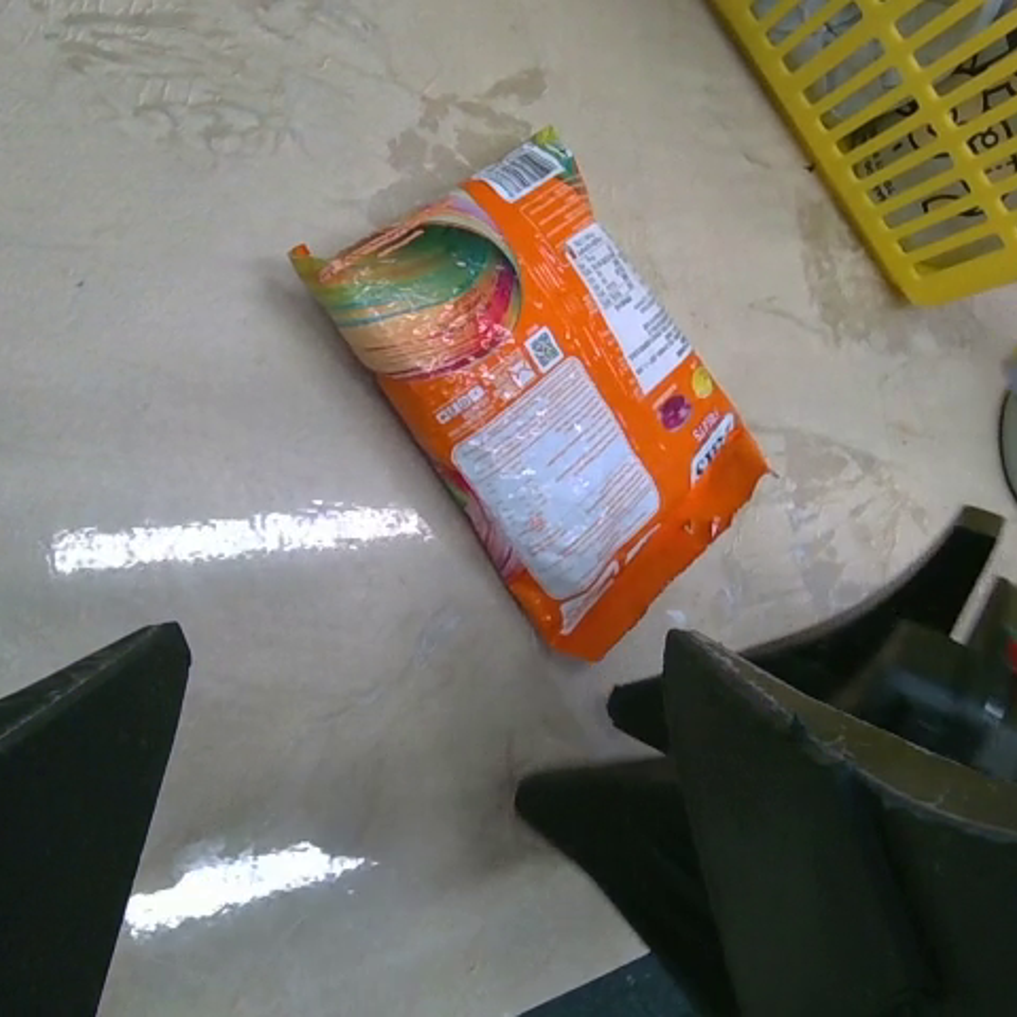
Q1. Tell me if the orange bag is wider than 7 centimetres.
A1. yep

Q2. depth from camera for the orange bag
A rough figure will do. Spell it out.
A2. twenty-seven centimetres

